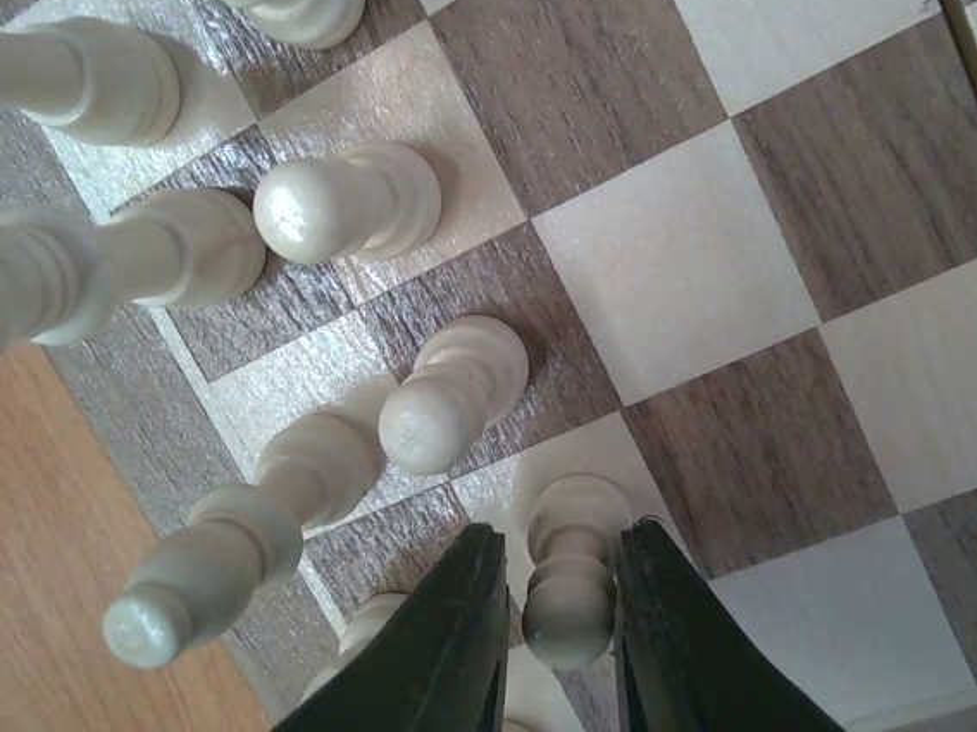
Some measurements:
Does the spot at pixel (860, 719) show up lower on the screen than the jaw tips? Yes.
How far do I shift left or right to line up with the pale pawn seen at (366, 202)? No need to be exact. Maybe 0.02 metres left.
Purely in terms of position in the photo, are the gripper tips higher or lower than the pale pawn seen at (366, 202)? In the photo, the gripper tips appear lower than the pale pawn seen at (366, 202).
